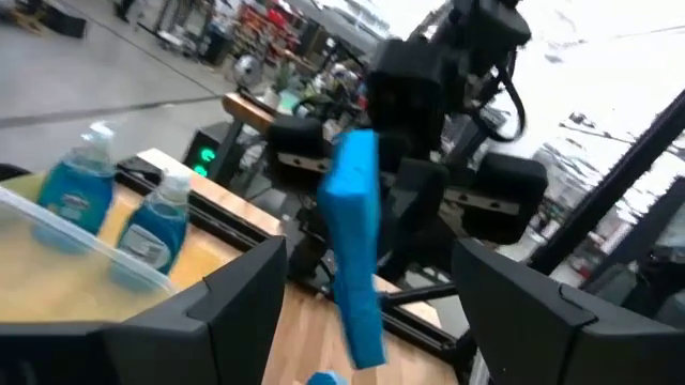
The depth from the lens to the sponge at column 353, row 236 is 13.5 centimeters.
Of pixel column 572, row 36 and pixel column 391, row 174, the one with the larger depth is pixel column 572, row 36.
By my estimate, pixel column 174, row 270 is 50.9 centimeters from the camera.
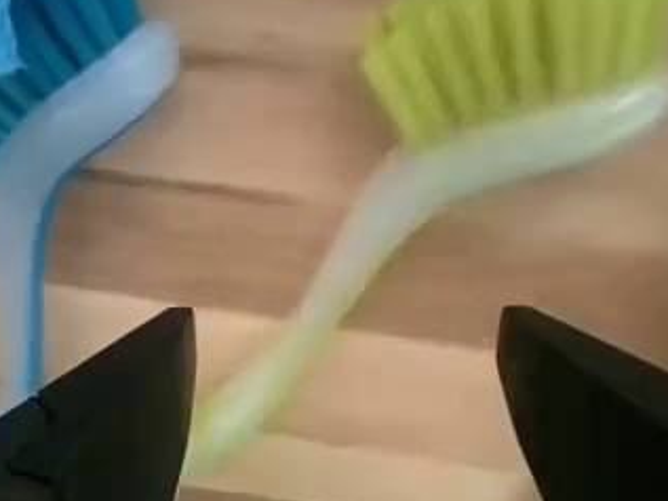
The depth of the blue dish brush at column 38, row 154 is 15.4 centimeters.
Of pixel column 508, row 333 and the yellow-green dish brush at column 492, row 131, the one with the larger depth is the yellow-green dish brush at column 492, row 131.
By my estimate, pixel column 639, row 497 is 7.4 centimeters from the camera.
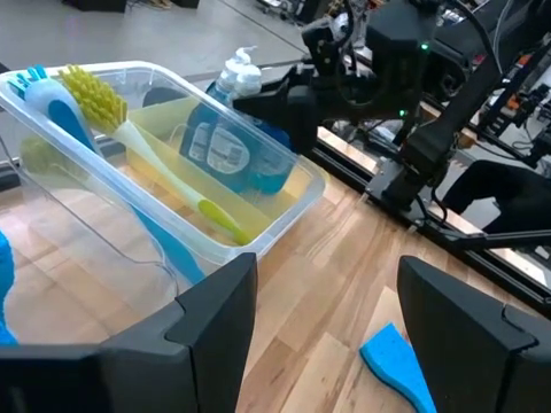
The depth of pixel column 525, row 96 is 199.1 centimeters.
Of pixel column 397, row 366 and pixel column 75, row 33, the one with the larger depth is pixel column 75, row 33.
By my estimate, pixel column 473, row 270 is 66.9 centimeters from the camera.
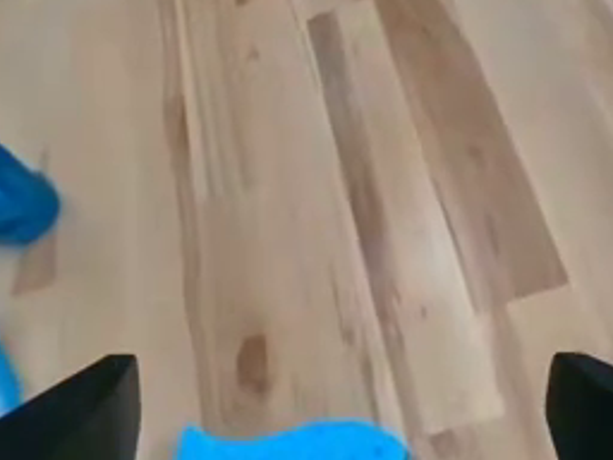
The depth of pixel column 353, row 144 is 43.2 centimeters.
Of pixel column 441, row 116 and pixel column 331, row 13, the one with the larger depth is pixel column 331, row 13.
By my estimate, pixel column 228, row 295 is 40.9 centimeters from the camera.
